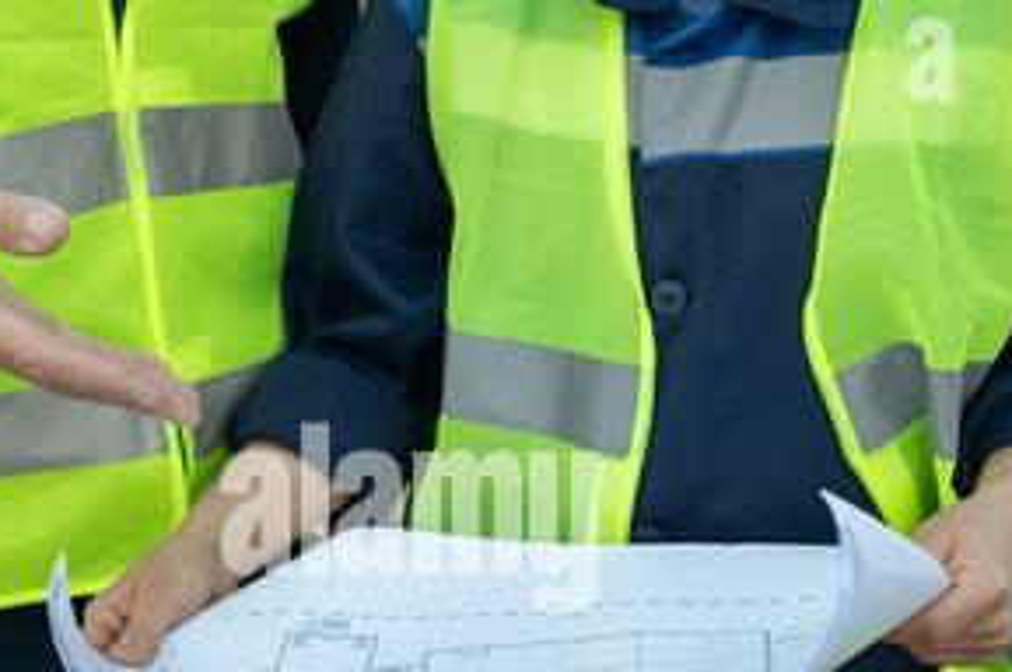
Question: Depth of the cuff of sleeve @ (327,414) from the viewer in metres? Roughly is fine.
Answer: 1.6 m

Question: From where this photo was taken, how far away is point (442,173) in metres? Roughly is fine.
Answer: 1.6 m

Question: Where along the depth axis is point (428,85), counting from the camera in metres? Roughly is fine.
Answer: 1.6 m

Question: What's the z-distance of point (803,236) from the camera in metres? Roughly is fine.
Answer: 1.5 m

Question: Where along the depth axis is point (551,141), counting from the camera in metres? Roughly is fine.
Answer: 1.6 m

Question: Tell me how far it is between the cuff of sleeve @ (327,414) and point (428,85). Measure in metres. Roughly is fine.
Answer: 0.2 m

